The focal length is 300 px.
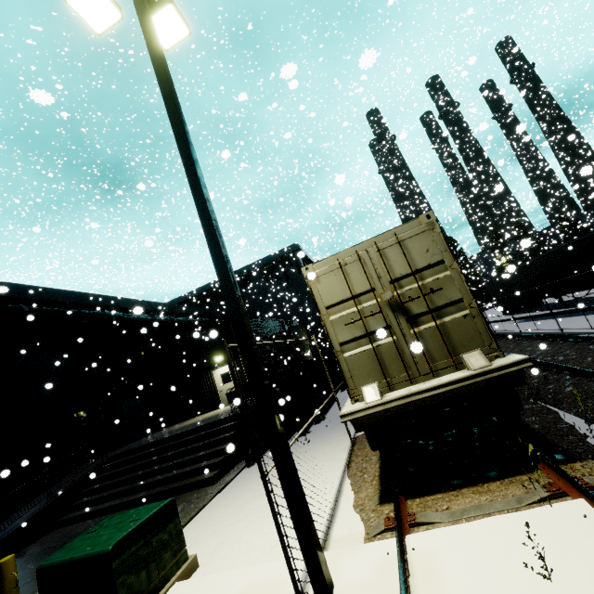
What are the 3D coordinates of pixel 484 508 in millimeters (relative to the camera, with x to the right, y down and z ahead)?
(2435, 2749, 3867)

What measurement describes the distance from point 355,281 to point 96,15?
6.93m

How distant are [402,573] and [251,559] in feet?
9.03

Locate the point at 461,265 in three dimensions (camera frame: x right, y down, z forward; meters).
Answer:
(41.29, -7.79, 74.44)

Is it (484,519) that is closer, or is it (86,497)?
(484,519)

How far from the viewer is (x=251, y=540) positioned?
5203 millimetres

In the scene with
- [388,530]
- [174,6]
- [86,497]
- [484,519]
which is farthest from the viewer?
[86,497]

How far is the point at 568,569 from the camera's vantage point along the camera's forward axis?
258cm

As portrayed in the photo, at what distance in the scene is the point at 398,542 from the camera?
11.3 feet

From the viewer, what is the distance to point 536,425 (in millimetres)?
5465

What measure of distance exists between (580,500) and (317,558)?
116 inches

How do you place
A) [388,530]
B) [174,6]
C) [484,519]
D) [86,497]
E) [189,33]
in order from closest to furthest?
[484,519] < [388,530] < [174,6] < [189,33] < [86,497]

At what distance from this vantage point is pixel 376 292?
5.36m

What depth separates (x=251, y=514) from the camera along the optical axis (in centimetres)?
621

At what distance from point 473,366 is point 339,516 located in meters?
3.32

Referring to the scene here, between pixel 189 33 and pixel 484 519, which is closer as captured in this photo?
pixel 484 519

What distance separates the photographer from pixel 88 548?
414 centimetres

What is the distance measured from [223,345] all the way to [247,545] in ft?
12.8

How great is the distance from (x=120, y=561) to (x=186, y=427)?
411 inches

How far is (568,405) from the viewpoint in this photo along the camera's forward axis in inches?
229

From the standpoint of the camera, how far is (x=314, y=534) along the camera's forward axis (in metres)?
3.35

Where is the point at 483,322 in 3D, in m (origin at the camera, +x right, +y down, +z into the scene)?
(3.00, 0.41, 4.79)

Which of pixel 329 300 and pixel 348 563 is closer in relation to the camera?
pixel 348 563
